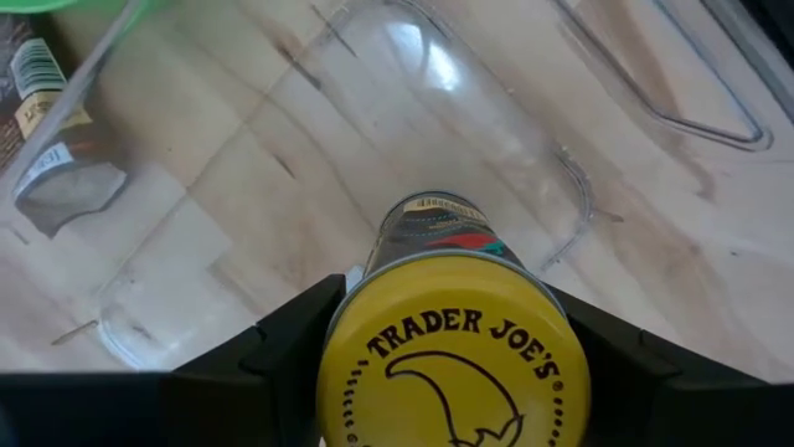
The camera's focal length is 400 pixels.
Estimate depth: the yellow lid at (x=453, y=368). (Unit: cm) Number only. Answer: 6.7
